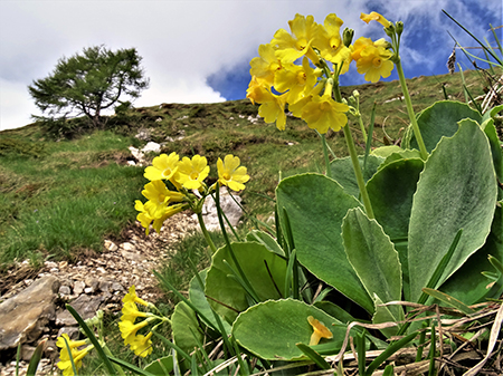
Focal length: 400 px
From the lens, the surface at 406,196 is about 22.9 centimetres away.
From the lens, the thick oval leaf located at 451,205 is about 20.1 centimetres away.
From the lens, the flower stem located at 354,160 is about 18.6 centimetres away.
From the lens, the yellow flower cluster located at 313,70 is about 17.9 centimetres away.
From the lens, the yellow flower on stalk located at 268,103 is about 20.5 centimetres away.
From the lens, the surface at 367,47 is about 19.6 centimetres away.
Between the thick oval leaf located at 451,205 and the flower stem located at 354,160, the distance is 5.8 centimetres.
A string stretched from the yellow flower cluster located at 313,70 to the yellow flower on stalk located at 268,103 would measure 3.3 centimetres.
